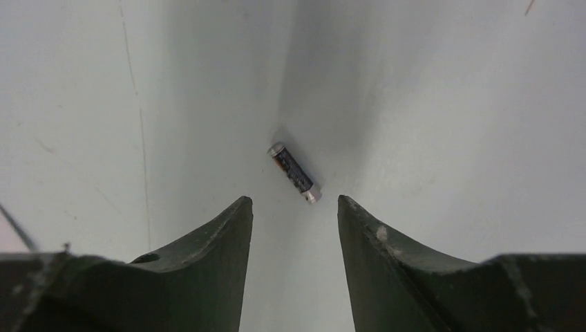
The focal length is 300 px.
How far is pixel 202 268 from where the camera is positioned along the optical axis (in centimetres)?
6.8

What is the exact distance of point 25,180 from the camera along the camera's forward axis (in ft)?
0.664

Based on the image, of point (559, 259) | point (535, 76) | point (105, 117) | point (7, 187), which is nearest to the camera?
point (559, 259)

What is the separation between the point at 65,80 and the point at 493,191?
0.262 meters

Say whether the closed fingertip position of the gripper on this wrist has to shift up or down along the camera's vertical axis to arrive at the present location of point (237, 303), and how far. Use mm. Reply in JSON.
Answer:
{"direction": "down", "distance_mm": 33}

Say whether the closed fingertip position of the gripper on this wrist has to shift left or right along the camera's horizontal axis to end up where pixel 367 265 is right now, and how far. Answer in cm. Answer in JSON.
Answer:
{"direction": "right", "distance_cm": 2.1}

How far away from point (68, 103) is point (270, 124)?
12.4 cm

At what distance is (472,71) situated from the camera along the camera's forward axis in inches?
5.99

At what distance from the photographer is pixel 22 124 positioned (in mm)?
186

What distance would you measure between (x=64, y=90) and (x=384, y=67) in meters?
0.185

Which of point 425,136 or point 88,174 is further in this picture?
point 88,174

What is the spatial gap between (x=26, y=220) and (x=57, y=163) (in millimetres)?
60

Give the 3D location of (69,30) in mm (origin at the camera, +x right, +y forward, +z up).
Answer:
(-124, 161, 75)

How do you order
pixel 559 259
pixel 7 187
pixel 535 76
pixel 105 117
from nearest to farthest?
pixel 559 259 → pixel 535 76 → pixel 105 117 → pixel 7 187

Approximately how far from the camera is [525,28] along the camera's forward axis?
0.468ft

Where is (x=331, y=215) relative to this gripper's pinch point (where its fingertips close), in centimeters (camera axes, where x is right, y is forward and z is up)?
(2.4, 4.3, -1.4)

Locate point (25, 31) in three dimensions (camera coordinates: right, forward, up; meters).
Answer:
(-0.150, 0.164, 0.075)

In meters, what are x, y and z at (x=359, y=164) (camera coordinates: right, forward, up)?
(0.038, 0.177, 0.001)

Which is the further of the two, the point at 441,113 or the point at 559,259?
the point at 441,113

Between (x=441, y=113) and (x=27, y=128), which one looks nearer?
(x=441, y=113)

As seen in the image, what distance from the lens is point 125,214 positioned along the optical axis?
0.206 m

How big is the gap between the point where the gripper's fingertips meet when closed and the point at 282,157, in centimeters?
3.5

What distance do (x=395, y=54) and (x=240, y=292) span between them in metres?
0.134

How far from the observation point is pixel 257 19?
0.151m

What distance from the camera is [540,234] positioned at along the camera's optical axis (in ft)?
0.607

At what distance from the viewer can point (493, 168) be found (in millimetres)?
171

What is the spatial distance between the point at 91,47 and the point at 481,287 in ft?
0.670
